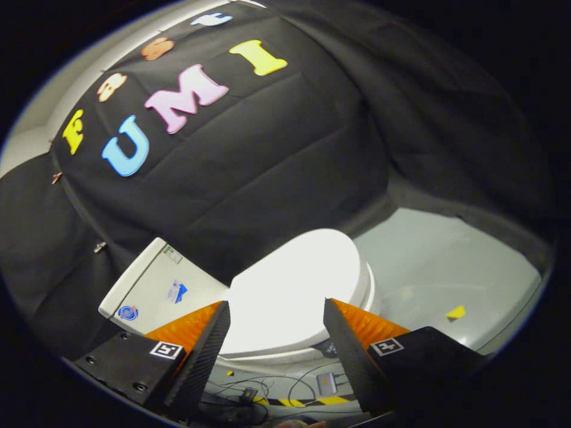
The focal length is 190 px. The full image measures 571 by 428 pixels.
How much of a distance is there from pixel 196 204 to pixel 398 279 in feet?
3.100

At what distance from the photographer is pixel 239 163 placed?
796 millimetres

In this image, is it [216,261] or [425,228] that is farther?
[216,261]

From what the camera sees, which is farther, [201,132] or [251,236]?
[251,236]

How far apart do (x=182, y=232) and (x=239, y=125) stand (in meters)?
0.658

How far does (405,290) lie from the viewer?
0.548 meters

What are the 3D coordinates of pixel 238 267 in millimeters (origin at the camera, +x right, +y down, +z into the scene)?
(-263, 341, 1031)

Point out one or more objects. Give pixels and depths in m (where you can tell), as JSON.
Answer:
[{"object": "white cistern", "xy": [154, 291], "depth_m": 0.368}, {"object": "closed toilet lid", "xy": [296, 285]}]

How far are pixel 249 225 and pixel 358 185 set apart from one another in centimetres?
57.9

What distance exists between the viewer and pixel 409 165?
78.9cm

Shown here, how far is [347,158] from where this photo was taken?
0.837 m

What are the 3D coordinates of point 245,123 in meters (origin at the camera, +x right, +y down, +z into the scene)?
(-0.161, -0.441, 0.728)

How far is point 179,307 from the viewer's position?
38.9 cm

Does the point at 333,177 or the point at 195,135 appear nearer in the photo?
the point at 195,135

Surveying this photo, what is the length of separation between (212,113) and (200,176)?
13.09 inches

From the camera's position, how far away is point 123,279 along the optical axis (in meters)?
0.311

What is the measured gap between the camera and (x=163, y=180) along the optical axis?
785 millimetres

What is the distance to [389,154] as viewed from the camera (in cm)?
85.8
